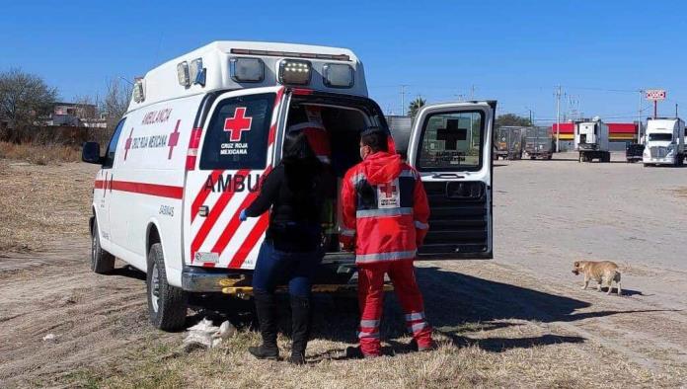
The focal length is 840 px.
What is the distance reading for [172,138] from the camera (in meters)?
7.84

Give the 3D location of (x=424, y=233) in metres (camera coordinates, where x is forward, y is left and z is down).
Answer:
(6.91, -0.67, 0.32)

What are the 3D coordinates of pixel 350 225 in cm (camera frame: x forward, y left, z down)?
(681, -6, 25)

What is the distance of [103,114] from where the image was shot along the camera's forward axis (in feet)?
206

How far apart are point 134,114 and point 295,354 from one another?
15.2ft

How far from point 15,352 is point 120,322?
1228 mm

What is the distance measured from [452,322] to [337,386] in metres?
2.67

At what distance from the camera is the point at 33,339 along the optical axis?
7820 mm

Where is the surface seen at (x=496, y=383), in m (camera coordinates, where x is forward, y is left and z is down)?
(6.08, -1.10, 1.36)

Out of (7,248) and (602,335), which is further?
(7,248)

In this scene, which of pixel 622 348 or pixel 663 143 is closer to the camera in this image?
pixel 622 348

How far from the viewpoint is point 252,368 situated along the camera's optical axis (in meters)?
6.46

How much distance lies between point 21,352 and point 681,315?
263 inches

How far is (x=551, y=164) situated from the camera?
6450cm

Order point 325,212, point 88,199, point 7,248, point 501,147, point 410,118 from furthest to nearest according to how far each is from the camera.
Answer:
1. point 501,147
2. point 88,199
3. point 7,248
4. point 410,118
5. point 325,212

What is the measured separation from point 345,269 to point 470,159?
5.87 ft

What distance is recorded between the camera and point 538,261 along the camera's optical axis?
1398cm

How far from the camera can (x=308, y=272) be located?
664cm

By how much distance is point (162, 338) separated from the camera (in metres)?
7.67

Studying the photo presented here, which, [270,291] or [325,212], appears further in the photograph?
[325,212]

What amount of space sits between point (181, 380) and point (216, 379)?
0.85 ft

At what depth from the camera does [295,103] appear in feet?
23.9

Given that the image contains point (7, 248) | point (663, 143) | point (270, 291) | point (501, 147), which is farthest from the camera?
point (501, 147)
